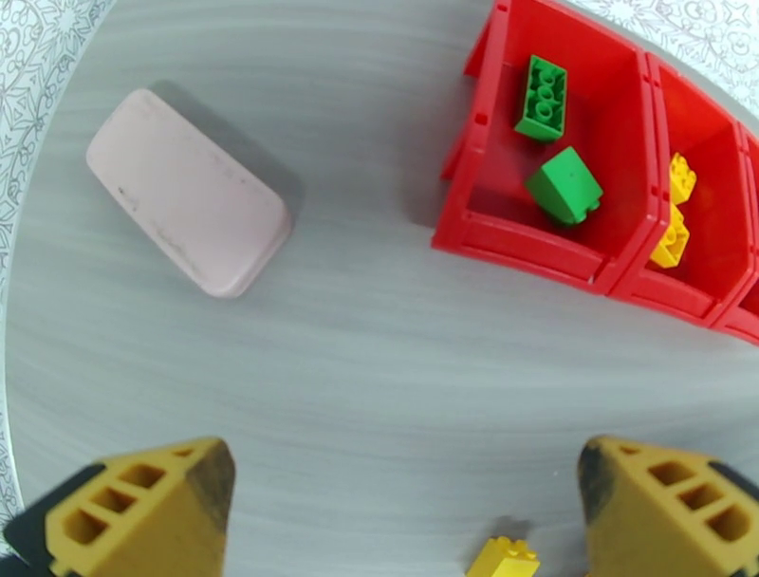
jaw alignment to the green brick seen at column 564, row 189 (centimeters; count right and up as positive) ... (10.5, 2.8)
end effector to the green brick seen at column 564, row 189 axial (centimeters) ... 17.1
